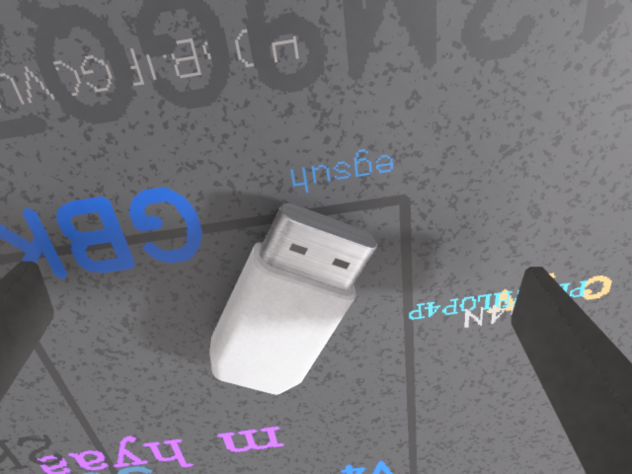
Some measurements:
By how much, and which way, is the surface at (518,431) off to the side of the gripper? Use centimeters. No need to be exact.
Answer: Just about 7 centimetres right.
Current distance from fingertips to the surface at (148,18)? Use centimeters. No need to be exact.
Answer: My estimate: 6 centimetres.
Determine how far the end effector tips are from the surface at (530,102). Use centimeters. No need to be exact.
Answer: That's about 6 centimetres.
